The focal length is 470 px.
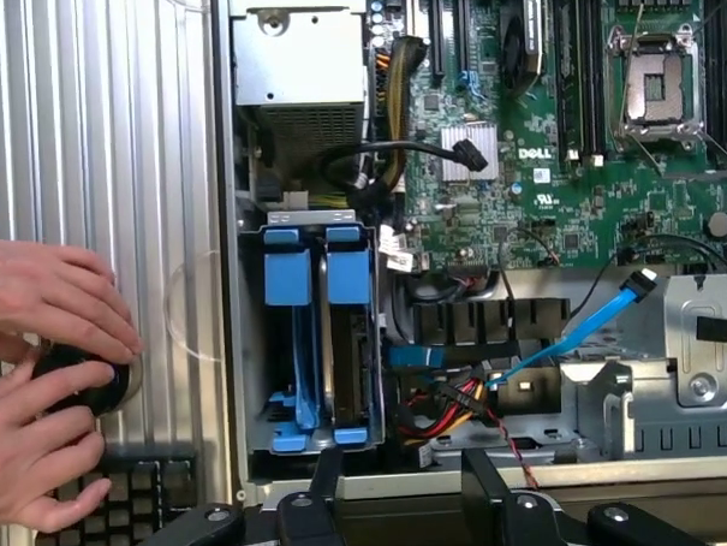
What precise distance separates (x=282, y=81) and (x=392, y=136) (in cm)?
9.1

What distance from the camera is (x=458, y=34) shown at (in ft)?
1.253

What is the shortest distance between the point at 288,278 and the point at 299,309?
0.089 ft

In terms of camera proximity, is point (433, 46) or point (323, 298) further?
point (433, 46)

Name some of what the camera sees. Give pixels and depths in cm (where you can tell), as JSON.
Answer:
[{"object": "drive cage", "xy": [251, 350]}, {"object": "disk", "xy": [353, 362], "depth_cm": 24.6}]

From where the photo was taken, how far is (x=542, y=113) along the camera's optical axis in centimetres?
38.5

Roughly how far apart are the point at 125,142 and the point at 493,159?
11.95 inches

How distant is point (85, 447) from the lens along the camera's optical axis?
318 mm

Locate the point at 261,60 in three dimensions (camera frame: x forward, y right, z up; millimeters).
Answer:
(232, -50, 103)

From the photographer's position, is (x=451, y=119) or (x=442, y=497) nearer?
(x=442, y=497)

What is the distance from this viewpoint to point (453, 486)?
9.02 inches

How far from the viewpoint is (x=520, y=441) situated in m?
0.294

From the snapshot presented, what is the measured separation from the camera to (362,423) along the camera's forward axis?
246 millimetres

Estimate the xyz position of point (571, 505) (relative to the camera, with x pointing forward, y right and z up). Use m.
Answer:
(0.231, 0.104, -0.116)

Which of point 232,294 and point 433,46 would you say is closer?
point 232,294

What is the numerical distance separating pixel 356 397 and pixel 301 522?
0.149 metres

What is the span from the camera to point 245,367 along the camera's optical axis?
0.241 metres

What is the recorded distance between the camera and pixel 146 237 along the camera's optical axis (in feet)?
1.306
